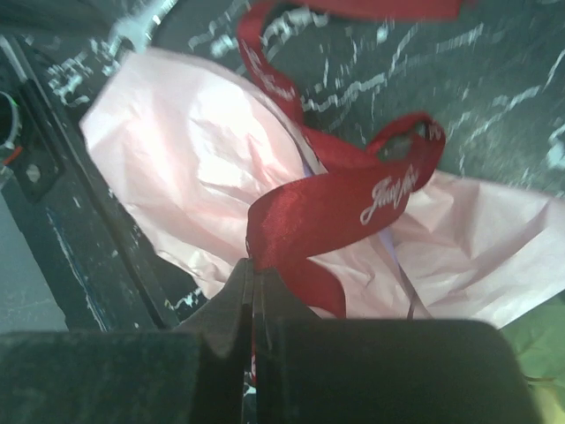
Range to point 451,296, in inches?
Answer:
7.7 in
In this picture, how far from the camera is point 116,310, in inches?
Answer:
15.4 in
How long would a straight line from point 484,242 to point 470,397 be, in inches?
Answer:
7.6 in
